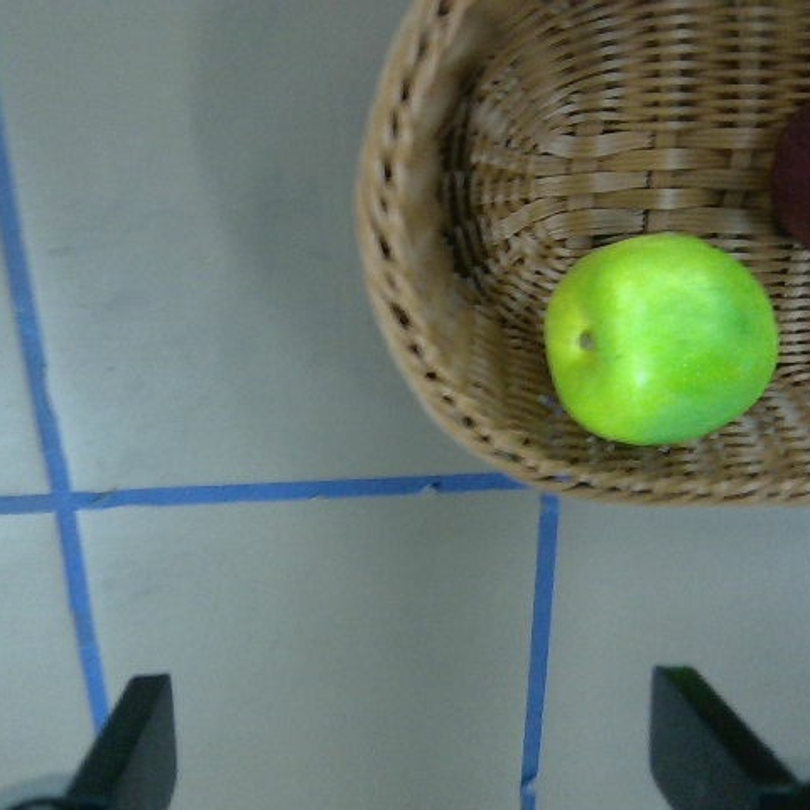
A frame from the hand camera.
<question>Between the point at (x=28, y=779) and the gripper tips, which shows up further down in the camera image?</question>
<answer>The point at (x=28, y=779).</answer>
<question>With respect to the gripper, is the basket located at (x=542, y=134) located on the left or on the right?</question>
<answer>Right.</answer>
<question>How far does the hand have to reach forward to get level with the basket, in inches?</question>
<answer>7.2 inches.</answer>
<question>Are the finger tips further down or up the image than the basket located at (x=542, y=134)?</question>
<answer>Down.</answer>
